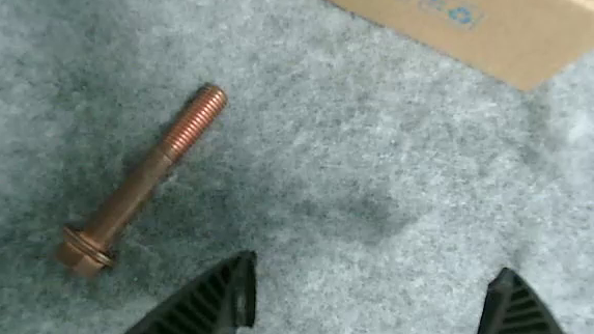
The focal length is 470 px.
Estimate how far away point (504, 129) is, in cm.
16.9
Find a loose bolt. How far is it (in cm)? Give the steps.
Position in the image: (139, 183)
Edges: (68, 266), (225, 104)
Size in the image = √((225 - 68)² + (266 - 104)²) = 226 px
Actual size ≈ 7.2 cm
Depth = focal length · actual size / size in the image = 470 · 7.2 / 226 = 15.0 cm
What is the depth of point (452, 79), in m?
0.171
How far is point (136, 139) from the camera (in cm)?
15.9
